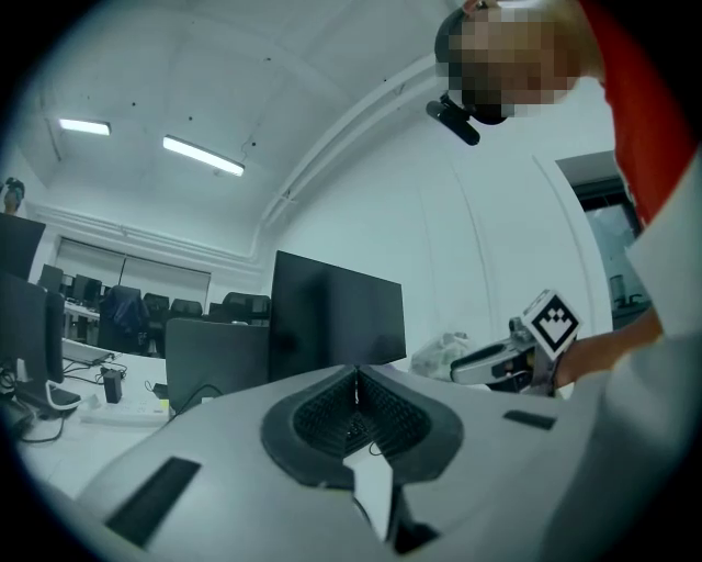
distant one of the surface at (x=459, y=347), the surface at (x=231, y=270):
the surface at (x=231, y=270)
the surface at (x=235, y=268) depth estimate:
2.8 m
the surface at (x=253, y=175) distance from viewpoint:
2.3 m
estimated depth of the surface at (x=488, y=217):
0.7 m
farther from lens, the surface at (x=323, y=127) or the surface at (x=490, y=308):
the surface at (x=323, y=127)
